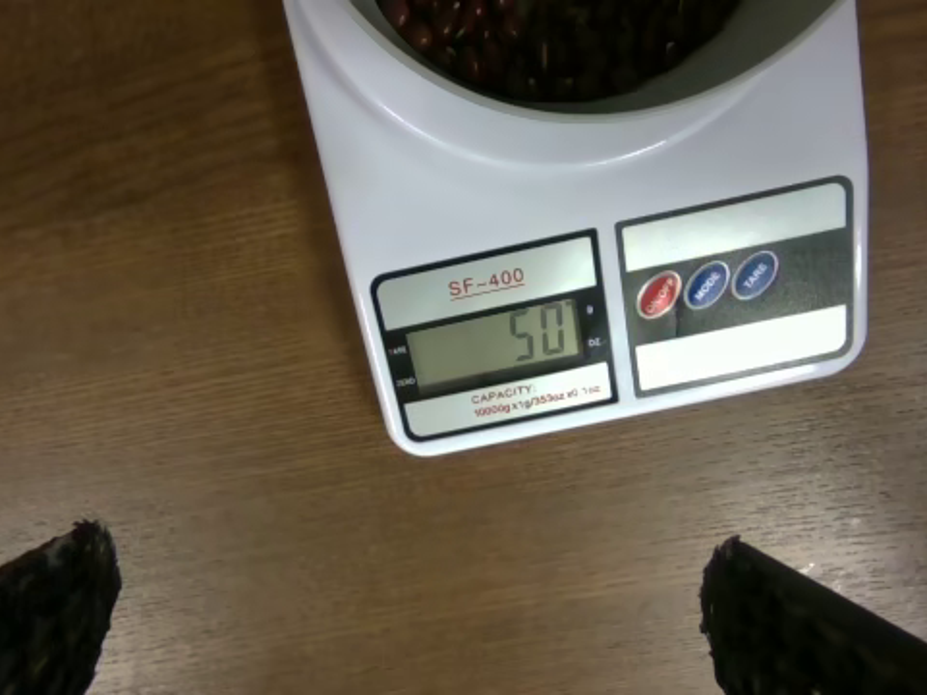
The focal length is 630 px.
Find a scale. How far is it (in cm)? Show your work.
Location: (607, 248)
Edge pixels: (338, 227), (866, 227)
Size in pixels = 866 - 338 = 528 px
True size: about 15.5 cm
Depth = focal length * true size / size in pixels = 630 * 15.5 / 528 = 18.5 cm
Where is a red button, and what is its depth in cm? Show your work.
Location: (663, 288)
Edge pixels: (644, 318), (674, 273)
Size in pixels = sqrt((674 - 644)^2 + (318 - 273)^2) = 54 px
True size: about 1.6 cm
Depth = focal length * true size / size in pixels = 630 * 1.6 / 54 = 18.7 cm
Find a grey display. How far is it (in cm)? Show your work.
Location: (505, 340)
Edge pixels: (413, 361), (577, 325)
Size in pixels = sqrt((577 - 413)^2 + (361 - 325)^2) = 168 px
True size: about 5.1 cm
Depth = focal length * true size / size in pixels = 630 * 5.1 / 168 = 19.1 cm
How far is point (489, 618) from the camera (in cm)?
23.1
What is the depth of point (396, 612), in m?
0.231
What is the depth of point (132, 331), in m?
0.214
